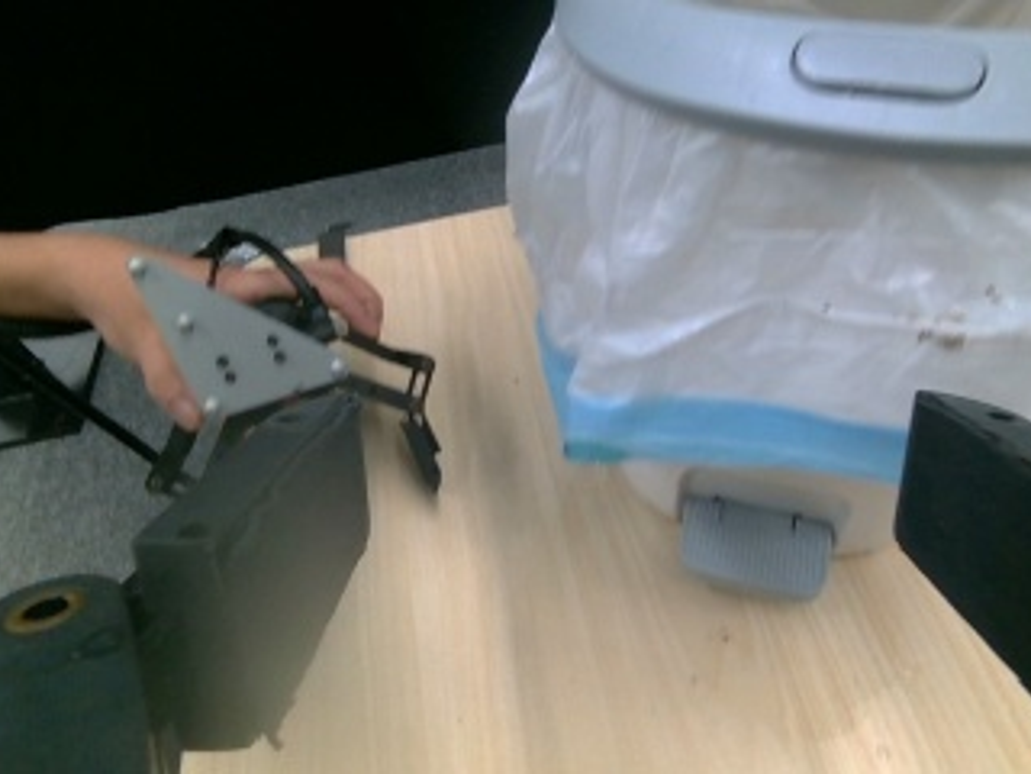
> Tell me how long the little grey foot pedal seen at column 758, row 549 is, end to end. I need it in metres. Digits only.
0.064
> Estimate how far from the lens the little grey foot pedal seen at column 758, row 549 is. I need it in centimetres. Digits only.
32.0
